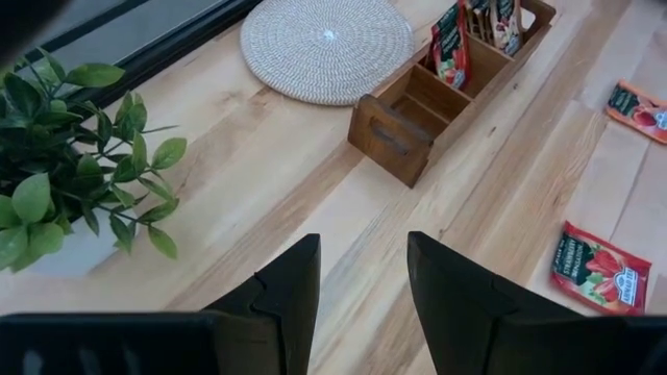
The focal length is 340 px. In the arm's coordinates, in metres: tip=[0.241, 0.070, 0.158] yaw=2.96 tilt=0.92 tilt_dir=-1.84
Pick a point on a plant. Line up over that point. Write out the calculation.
Plant: at (66, 175)
Spot straight below the gripper: (323, 334)
Error right in the image ≈ -0.156 m
Error up in the image ≈ 0.066 m
Image right, in the arm's axes = (cos(yaw), sin(yaw)) = (cos(2.96), sin(2.96)) = (-0.984, 0.181)
Image up, in the arm's axes = (-sin(yaw), cos(yaw)) = (-0.181, -0.984)
Move = error right * image right + error up * image up = -0.156 * (-0.984, 0.181) + 0.066 * (-0.181, -0.984) = (0.142, -0.093) m
New position = tip + move = (0.241, 0.070) + (0.142, -0.093) = (0.383, -0.023) m
Distance to move = sqrt(0.142^2 + (-0.093)^2) = 0.170 m
Lined up already (within 0.02 m)? 0.170 >= 0.02, so no
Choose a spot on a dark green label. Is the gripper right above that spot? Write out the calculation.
Dark green label: at (573, 256)
Spot straight below the gripper: (323, 334)
Error right in the image ≈ 0.211 m
Error up in the image ≈ 0.063 m
Image right, in the arm's axes = (cos(yaw), sin(yaw)) = (cos(2.96), sin(2.96)) = (-0.984, 0.181)
Image up, in the arm's axes = (-sin(yaw), cos(yaw)) = (-0.181, -0.984)
Move = error right * image right + error up * image up = 0.211 * (-0.984, 0.181) + 0.063 * (-0.181, -0.984) = (-0.219, -0.024) m
New position = tip + move = (0.241, 0.070) + (-0.219, -0.024) = (0.022, 0.046) m
Distance to move = sqrt((-0.219)^2 + (-0.024)^2) = 0.220 m
Lined up (within 0.02 m)? 0.220 >= 0.02, so no
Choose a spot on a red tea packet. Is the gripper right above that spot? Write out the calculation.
Red tea packet: at (598, 274)
Spot straight below the gripper: (323, 334)
Error right in the image ≈ 0.228 m
Error up in the image ≈ 0.048 m
Image right, in the arm's axes = (cos(yaw), sin(yaw)) = (cos(2.96), sin(2.96)) = (-0.984, 0.181)
Image up, in the arm's axes = (-sin(yaw), cos(yaw)) = (-0.181, -0.984)
Move = error right * image right + error up * image up = 0.228 * (-0.984, 0.181) + 0.048 * (-0.181, -0.984) = (-0.233, -0.006) m
New position = tip + move = (0.241, 0.070) + (-0.233, -0.006) = (0.008, 0.064) m
Distance to move = sqrt((-0.233)^2 + (-0.006)^2) = 0.233 m
Lined up (within 0.02 m)? 0.233 >= 0.02, so no
